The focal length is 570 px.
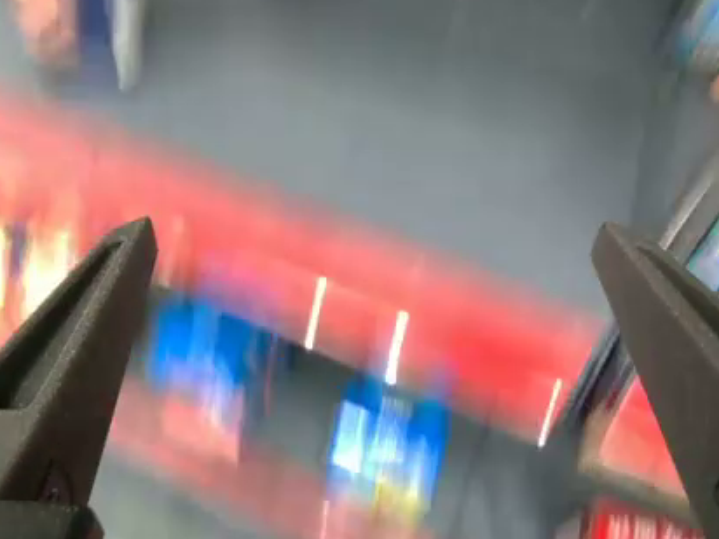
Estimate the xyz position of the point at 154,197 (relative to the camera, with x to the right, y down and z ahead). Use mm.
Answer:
(-105, -37, 289)

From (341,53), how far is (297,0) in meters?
0.063

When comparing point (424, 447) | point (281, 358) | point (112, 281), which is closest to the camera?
point (112, 281)

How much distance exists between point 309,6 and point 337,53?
0.174 ft

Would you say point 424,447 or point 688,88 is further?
point 424,447

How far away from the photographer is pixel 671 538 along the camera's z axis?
47.4 centimetres

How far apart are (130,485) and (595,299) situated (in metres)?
0.786

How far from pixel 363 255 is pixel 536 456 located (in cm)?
44.6

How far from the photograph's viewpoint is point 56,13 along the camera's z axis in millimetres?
294

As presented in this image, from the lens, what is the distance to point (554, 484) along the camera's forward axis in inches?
23.49

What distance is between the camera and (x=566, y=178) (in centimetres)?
29.1

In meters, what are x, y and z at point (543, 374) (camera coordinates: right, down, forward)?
(0.083, 0.047, 0.262)

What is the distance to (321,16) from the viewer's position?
360 mm

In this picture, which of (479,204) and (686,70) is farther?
(686,70)

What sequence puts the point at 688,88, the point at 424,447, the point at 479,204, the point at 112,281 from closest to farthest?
1. the point at 112,281
2. the point at 479,204
3. the point at 688,88
4. the point at 424,447

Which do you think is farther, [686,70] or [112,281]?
[686,70]

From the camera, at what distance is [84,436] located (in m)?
0.088

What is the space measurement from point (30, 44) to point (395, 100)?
8.48 inches

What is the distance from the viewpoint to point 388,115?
309 mm

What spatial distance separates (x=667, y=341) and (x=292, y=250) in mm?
195

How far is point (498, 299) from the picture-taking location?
0.258 meters

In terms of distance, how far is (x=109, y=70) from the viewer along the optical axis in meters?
0.314

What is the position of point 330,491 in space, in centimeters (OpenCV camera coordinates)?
(-2.9, 22.1, 57.8)
